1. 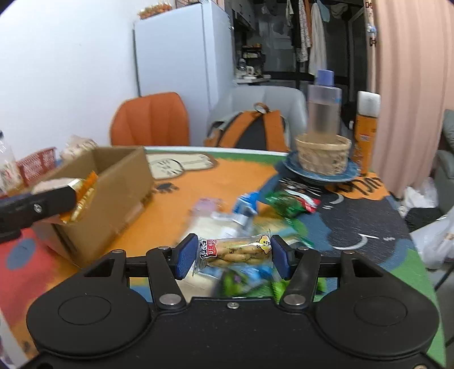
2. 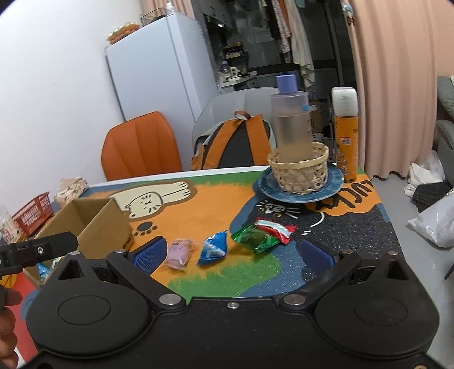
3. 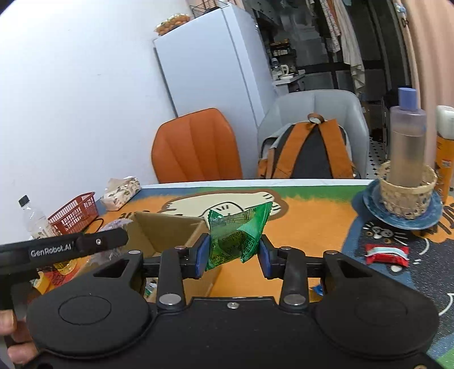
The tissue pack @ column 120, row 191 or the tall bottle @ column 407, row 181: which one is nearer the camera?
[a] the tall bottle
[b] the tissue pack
a
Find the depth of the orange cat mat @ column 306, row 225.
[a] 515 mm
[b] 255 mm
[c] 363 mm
c
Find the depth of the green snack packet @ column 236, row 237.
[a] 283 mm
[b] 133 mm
b
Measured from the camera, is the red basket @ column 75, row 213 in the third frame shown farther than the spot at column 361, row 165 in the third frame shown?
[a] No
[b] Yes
a
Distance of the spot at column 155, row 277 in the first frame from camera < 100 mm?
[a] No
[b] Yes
b
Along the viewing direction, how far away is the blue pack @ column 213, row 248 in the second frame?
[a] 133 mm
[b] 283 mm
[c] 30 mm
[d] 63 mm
b
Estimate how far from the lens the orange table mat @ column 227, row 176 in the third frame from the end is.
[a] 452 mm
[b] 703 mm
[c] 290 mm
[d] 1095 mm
a
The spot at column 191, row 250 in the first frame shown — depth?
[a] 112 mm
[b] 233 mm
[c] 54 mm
a
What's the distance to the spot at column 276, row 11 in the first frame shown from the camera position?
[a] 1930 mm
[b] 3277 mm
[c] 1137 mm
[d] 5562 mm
a
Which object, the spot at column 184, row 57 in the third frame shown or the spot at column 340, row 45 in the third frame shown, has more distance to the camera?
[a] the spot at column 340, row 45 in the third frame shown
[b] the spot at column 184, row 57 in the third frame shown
a
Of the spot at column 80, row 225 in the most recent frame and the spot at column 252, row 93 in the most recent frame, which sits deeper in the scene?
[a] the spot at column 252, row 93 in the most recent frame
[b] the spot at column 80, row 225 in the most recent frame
a
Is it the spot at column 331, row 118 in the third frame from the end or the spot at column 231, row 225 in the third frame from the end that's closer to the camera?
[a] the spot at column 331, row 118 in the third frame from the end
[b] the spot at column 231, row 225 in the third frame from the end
b
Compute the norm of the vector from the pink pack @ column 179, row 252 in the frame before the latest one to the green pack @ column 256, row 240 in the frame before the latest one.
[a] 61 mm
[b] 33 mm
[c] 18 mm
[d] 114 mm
d
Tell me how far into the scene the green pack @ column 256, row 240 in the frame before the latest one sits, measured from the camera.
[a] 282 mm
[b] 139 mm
a
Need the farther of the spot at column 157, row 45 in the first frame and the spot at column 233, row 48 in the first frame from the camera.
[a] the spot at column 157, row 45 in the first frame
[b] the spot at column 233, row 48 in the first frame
b
